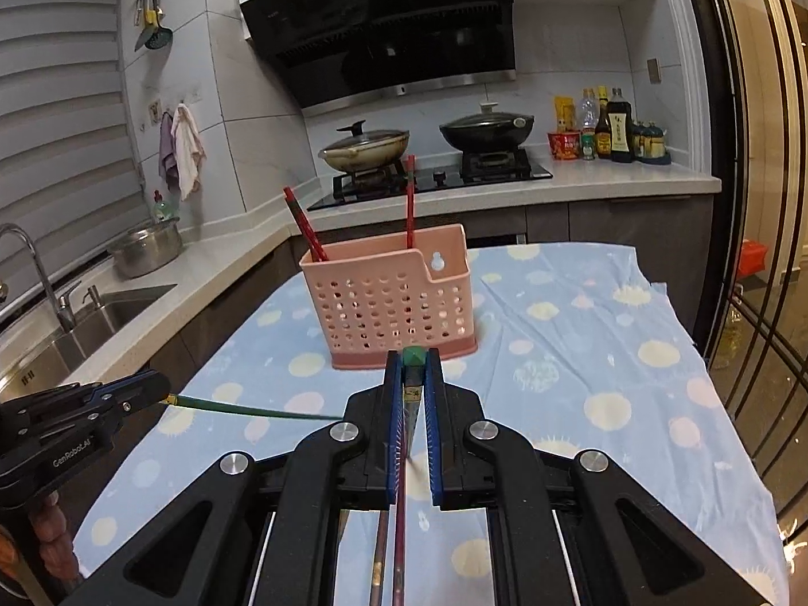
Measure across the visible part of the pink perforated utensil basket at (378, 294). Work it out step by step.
Real span ≈ 17.7 cm
Edges: (316, 309), (470, 288)
Span in the image = √((470 - 316)² + (309 - 288)²) = 155 px
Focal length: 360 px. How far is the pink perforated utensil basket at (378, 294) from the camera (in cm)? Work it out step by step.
Depth = focal length · real span / span in the image = 360 · 17.7 / 155 = 41.1 cm
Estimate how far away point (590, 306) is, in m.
0.457
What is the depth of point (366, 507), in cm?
6.7
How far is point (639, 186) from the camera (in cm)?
79.9
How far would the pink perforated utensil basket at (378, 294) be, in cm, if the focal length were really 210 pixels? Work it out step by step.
Depth = focal length · real span / span in the image = 210 · 17.7 / 155 = 24.0 cm
